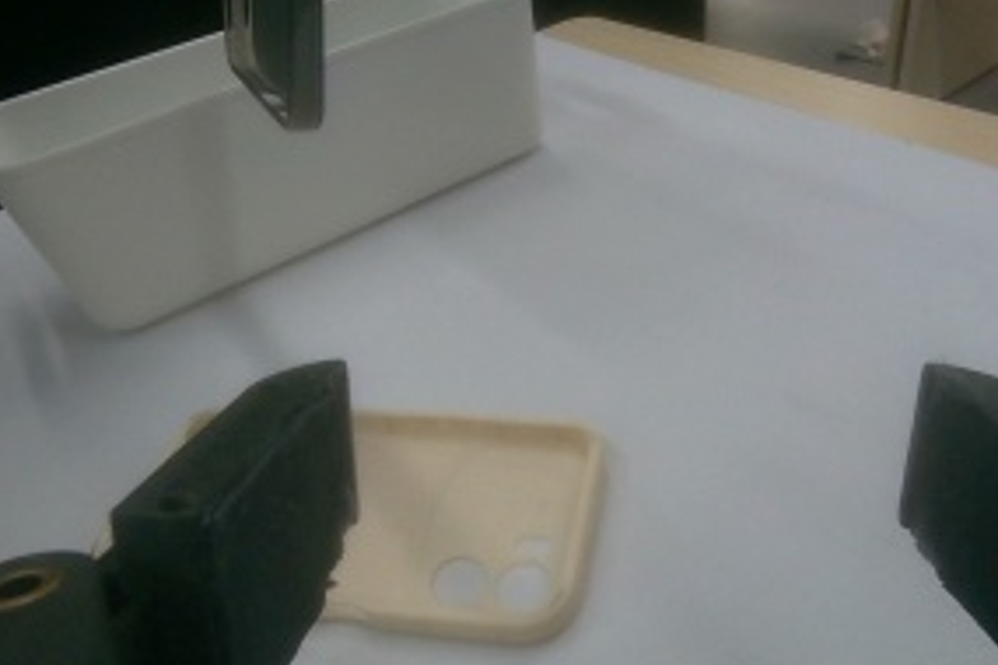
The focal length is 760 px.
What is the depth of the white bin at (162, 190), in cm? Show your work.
Real span ≈ 25.9 cm
Edge pixels: (21, 229), (534, 64)
Span in pixels = √((534 - 21)² + (229 - 64)²) = 539 px
Distance = focal length × real span / span in pixels = 760 × 25.9 / 539 = 36.5 cm
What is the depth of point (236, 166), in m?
0.35
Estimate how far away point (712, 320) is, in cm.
31.9
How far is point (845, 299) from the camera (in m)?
0.32
